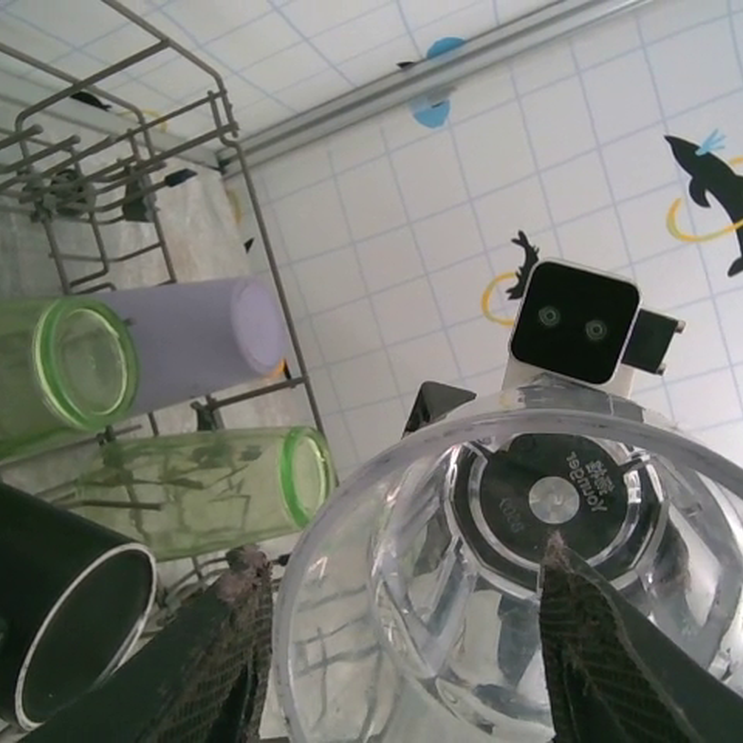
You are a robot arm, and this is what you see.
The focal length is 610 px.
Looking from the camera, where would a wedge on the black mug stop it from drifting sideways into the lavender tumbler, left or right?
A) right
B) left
A
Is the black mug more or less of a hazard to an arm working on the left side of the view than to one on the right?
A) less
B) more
B
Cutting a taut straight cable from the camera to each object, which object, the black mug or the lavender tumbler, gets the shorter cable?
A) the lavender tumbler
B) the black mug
B
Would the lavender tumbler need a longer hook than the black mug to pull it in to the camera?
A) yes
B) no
A
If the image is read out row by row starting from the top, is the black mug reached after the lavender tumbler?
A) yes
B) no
A
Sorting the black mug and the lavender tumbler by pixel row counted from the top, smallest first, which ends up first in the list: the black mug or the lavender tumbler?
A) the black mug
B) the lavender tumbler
B
